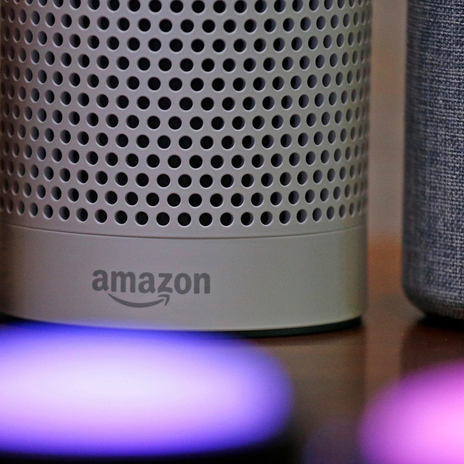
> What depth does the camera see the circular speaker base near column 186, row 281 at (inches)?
21.9 inches
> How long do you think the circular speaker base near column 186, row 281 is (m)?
0.079 meters
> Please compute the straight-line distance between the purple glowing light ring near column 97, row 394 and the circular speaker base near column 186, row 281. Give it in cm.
4.4 centimeters
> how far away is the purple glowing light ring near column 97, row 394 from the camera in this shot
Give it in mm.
524 millimeters
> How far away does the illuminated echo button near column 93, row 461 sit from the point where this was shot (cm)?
48.4 centimeters
